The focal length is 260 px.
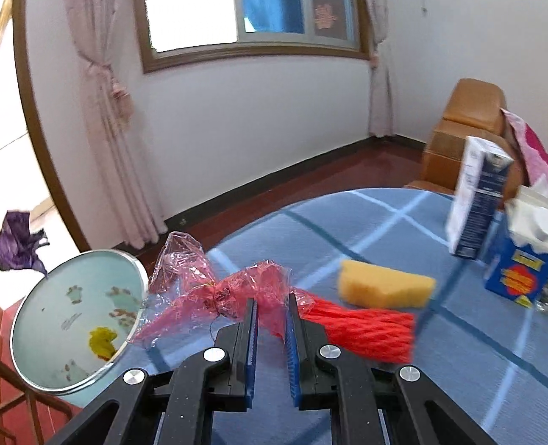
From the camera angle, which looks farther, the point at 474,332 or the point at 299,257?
the point at 299,257

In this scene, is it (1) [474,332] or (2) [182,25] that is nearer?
(1) [474,332]

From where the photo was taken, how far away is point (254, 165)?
1572mm

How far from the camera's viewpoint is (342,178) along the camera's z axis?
1.841m

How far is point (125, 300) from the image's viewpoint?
0.352 m

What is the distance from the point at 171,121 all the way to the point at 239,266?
1.101 m

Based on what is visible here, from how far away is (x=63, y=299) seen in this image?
0.293 m

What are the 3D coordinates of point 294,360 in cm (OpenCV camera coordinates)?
(0.7, 4.2, 7.3)

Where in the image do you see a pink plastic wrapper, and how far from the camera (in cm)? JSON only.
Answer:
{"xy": [224, 296], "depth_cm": 12.4}

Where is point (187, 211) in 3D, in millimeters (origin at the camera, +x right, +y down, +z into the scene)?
(-470, -62, 1366)

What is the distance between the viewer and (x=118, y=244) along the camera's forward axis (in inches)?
44.78

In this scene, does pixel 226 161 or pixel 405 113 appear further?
pixel 405 113

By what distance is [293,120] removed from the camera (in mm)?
1628

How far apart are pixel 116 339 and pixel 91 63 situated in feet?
3.173

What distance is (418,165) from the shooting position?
200.8 centimetres

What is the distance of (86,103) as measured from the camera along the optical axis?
743mm

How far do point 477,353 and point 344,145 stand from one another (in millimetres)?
2147

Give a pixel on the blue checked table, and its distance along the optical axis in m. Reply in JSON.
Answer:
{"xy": [461, 384], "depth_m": 0.135}

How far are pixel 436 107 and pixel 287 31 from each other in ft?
4.696
